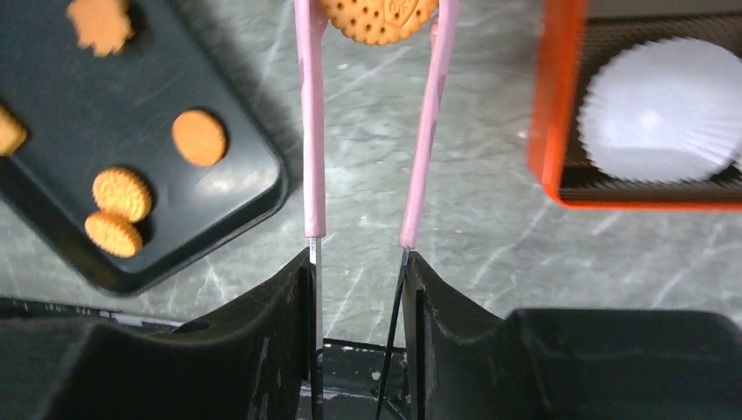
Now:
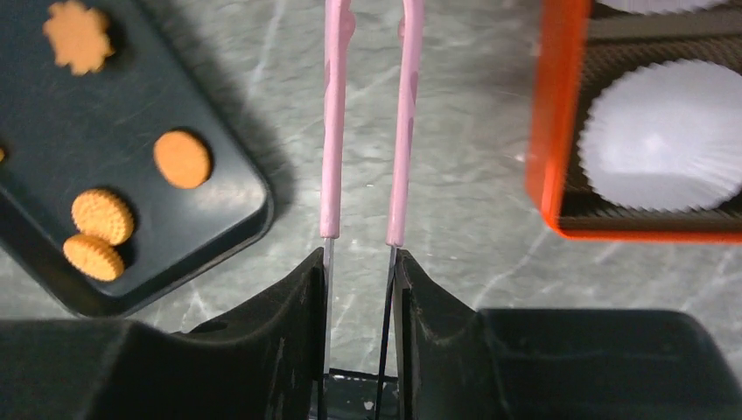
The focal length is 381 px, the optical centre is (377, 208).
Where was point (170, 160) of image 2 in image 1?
[187, 139]
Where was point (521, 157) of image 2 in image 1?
[524, 134]
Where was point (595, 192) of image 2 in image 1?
[593, 165]
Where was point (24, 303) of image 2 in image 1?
[44, 279]
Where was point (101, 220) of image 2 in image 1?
[121, 198]
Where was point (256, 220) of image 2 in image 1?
[270, 196]
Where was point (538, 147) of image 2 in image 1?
[540, 124]
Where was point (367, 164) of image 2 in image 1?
[376, 141]
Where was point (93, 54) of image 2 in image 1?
[114, 36]
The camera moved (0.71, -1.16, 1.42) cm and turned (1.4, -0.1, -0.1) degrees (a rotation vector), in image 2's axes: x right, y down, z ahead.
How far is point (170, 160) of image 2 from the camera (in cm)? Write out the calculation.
Match in image 1: (187, 139)
Lens distortion: small
Without the rotation = (187, 139) rotated by (-1.4, 0.1, 0.1) degrees = (189, 148)
Parallax in x = 189 - 170 = 19 px
Pixels from centre = 189 - 377 = -188 px
Depth = (focal length × move right - pixels from centre × move ahead) / parallax = (381 × 0.71 - (-188) × 1.42) / 19 = (270.51 - (-266.96)) / 19 = 537.47 / 19 = 28.3 cm
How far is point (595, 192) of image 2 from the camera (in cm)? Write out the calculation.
Match in image 1: (593, 165)
Lens distortion: small
Without the rotation = (593, 165) rotated by (-1.4, 0.1, 0.1) degrees = (593, 175)
Parallax in y = 175 - 192 = -17 px
Pixels from centre = 175 - 208 = -33 px
Depth = (focal length × move down - pixels from centre × move ahead) / parallax = (381 × (-1.16) - (-33) × 1.42) / (-17) = (-441.96 - (-46.86)) / (-17) = -395.1 / (-17) = 23.2 cm
